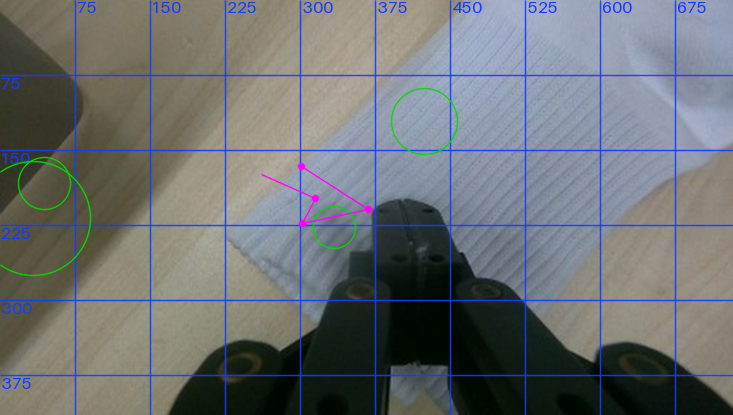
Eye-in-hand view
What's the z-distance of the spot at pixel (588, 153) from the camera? 4.6 in
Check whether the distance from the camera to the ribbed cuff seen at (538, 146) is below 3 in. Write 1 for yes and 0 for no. 0
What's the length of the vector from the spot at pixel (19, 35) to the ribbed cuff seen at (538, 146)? 5.9 in
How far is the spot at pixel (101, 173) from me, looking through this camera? 4.5 in
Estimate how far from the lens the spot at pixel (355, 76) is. 4.6 in
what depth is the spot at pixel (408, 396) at 4.1 in
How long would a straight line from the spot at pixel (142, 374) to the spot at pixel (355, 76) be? 4.4 in
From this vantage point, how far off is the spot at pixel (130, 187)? 4.5 in
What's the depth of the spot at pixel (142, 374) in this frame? 4.5 in
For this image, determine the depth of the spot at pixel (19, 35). 4.1 in
